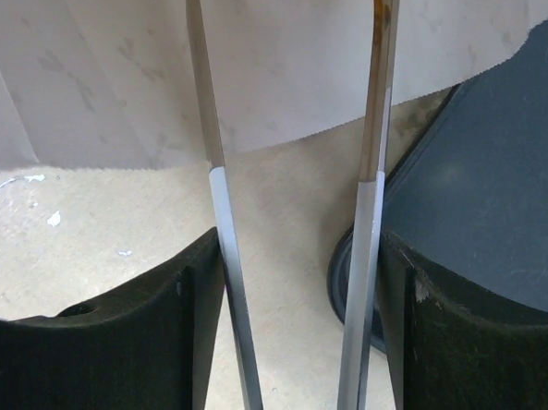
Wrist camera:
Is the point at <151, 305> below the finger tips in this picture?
Yes.

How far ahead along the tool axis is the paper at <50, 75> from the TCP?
Around 0.077 meters forward.

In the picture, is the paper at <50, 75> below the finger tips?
No.

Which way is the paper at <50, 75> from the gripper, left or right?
Going by the photo, left.

